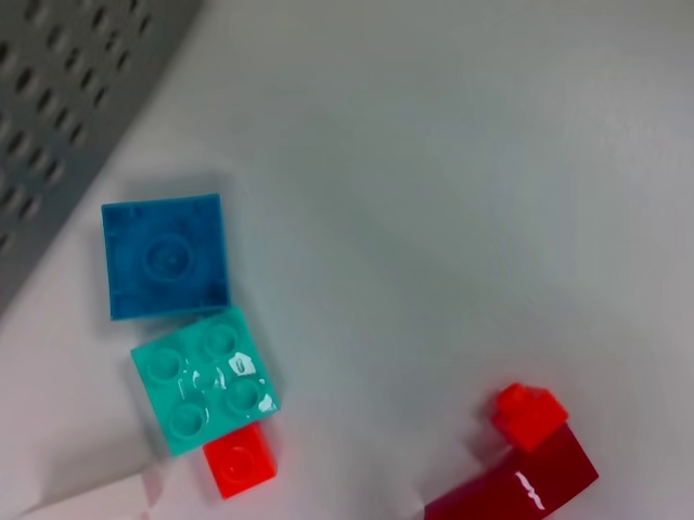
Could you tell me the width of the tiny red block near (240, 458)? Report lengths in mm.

about 16 millimeters

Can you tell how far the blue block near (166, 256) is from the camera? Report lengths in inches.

about 7.2 inches

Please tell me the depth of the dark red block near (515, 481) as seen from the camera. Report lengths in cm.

about 18.1 centimeters

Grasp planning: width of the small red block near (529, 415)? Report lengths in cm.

about 1.8 centimeters

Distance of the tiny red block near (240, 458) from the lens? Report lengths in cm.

about 17.7 centimeters

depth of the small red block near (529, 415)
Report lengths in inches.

about 7.3 inches

